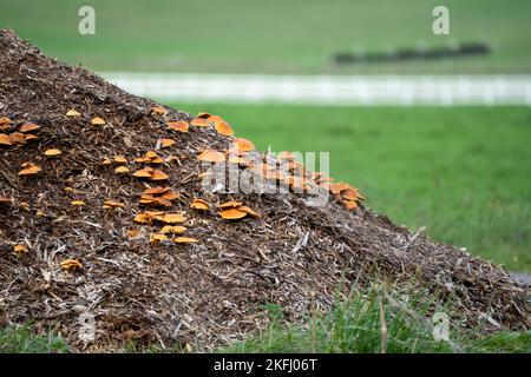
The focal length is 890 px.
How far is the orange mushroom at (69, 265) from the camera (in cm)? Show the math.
Edges: (59, 265), (82, 264)
Actual size ≈ 15.0 cm
Apparent size = √((82 − 59)² + (265 − 264)²) = 23 px
Distance = focal length × actual size / apparent size = 890 × 15.0 / 23 = 580.4 cm
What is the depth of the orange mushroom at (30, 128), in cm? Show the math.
Edges: (18, 129), (39, 125)
Actual size ≈ 15.9 cm
Apparent size = √((39 − 18)² + (129 − 125)²) = 21 px
Distance = focal length × actual size / apparent size = 890 × 15.9 / 21 = 673.9 cm
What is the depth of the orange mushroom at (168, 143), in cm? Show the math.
Edges: (160, 143), (175, 142)
Actual size ≈ 11.5 cm
Apparent size = √((175 − 160)² + (143 − 142)²) = 15 px
Distance = focal length × actual size / apparent size = 890 × 11.5 / 15 = 682.3 cm
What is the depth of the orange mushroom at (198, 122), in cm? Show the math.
Edges: (190, 121), (209, 123)
Actual size ≈ 15.7 cm
Apparent size = √((209 − 190)² + (123 − 121)²) = 19 px
Distance = focal length × actual size / apparent size = 890 × 15.7 / 19 = 735.4 cm
